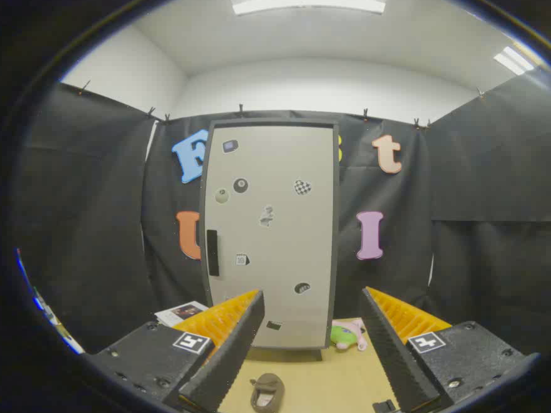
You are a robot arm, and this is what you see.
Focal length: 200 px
Prompt: Tell me the distance between the camera and the plush toy at (349, 334). Give it in mm. Number only.
Response: 637

Prompt: Of the handle at (212, 252) and pixel (260, 78), which lies nearer to the camera?
Response: handle at (212, 252)

Prompt: Tell me the distance between the camera and the cabinet at (268, 126). Give it in mm. Number only.
Response: 574

Prompt: Quick sanity check: pixel (316, 220) more than 420 mm out from the camera? Reply YES or NO.
Response: YES

